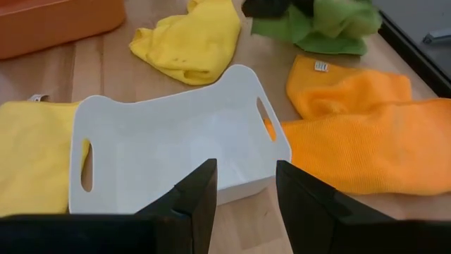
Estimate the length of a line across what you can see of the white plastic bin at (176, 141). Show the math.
Physical size: about 19.8 cm
Edge pixels: (69, 169), (279, 123)
Size in the image = sqrt((279 - 69)^2 + (169 - 123)^2) = 215 px
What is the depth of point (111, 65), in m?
0.37
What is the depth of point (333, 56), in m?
0.38
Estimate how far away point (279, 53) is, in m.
0.38
